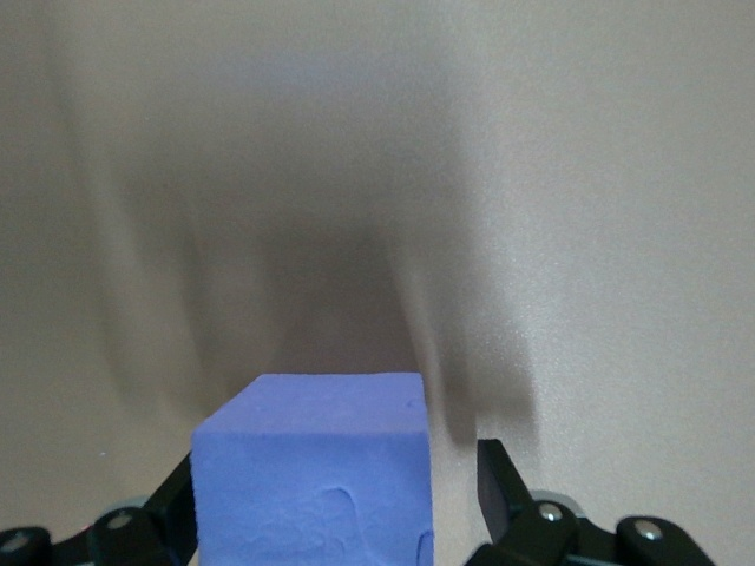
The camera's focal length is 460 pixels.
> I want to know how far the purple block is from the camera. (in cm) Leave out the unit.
10.8
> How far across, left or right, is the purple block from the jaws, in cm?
left 0.6
